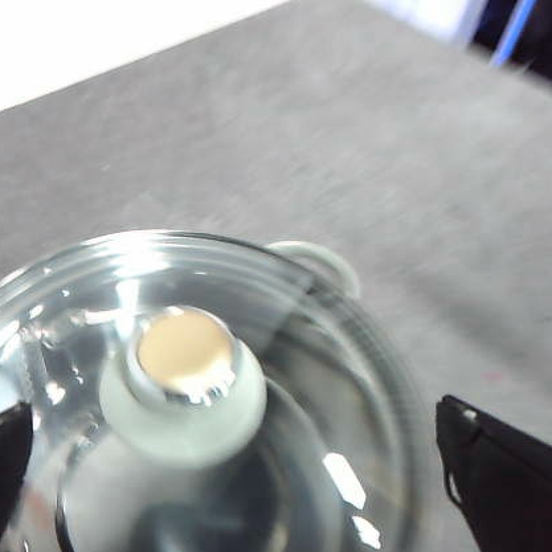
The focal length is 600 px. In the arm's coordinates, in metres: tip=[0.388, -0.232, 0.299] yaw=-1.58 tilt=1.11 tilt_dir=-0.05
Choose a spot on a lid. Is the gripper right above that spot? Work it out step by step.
Lid: pixel (269, 489)
Where the gripper would land: below the image
Offset right in the image ~ 0.037 m
Offset up in the image ~ 0.090 m
Image right, in the arm's axes = (cos(yaw), sin(yaw)) = (cos(-1.58), sin(-1.58)) = (-0.009, -1.000)
Image up, in the arm's axes = (-sin(yaw), cos(yaw)) = (1.000, -0.009)
Move = offset right * image right + offset up * image up = 0.037 * (-0.009, -1.000) + 0.090 * (1.000, -0.009) = (0.090, -0.038) m
Target = tip + move = (0.388, -0.232) + (0.090, -0.038) = (0.478, -0.270) m
Length of the move = sqrt(0.090**2 + (-0.038)**2) = 0.098 m
Lined up (within 0.02 m)? 0.098 >= 0.02, so no
